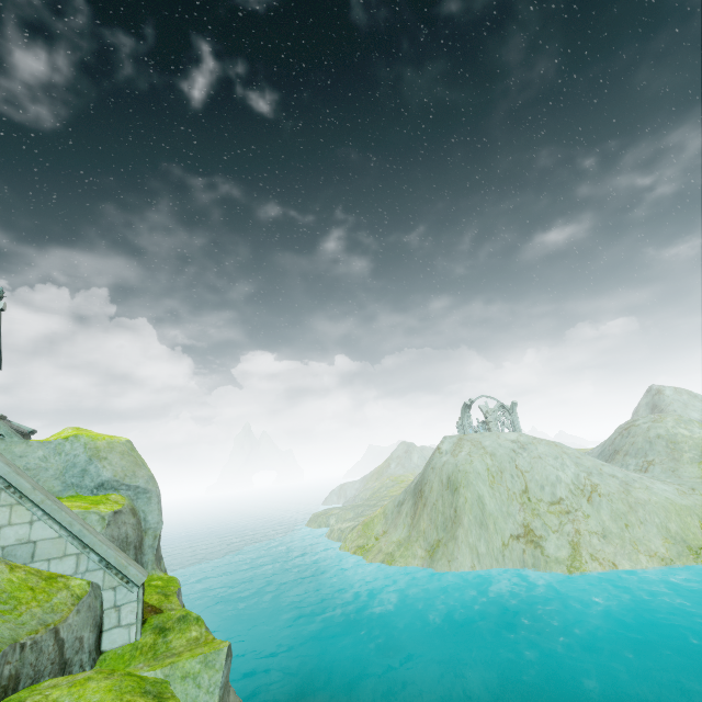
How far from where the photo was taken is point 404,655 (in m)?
18.9

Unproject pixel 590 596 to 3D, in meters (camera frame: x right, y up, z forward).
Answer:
(12.63, -12.92, 18.50)

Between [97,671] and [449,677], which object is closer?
[97,671]

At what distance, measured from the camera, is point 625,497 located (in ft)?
72.7

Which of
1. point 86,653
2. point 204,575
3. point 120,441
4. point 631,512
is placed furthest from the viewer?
point 204,575

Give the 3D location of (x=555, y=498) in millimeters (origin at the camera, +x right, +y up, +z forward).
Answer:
(13860, -9996, 23781)

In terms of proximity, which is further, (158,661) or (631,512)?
(631,512)

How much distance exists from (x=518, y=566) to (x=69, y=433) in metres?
24.9

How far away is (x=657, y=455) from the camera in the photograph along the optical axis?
26969mm

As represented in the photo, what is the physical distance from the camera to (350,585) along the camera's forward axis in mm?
27219

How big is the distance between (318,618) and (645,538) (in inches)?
841

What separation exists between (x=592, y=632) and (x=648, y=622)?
101 inches

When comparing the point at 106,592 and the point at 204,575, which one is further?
the point at 204,575

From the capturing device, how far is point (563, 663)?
16.1 m

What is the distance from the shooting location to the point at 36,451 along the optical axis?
10.4m

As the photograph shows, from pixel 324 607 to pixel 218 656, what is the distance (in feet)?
76.9

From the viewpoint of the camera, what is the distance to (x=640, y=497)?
2198cm

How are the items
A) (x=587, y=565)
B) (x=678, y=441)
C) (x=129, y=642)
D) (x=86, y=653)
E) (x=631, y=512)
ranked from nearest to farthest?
(x=86, y=653), (x=129, y=642), (x=587, y=565), (x=631, y=512), (x=678, y=441)

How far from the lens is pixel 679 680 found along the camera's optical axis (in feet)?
47.3

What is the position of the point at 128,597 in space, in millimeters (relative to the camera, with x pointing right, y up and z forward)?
(-4778, -5297, 7551)

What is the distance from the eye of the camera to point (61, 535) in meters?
7.43

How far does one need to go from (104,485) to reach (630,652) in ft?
75.4

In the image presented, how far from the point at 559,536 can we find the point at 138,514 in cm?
2340
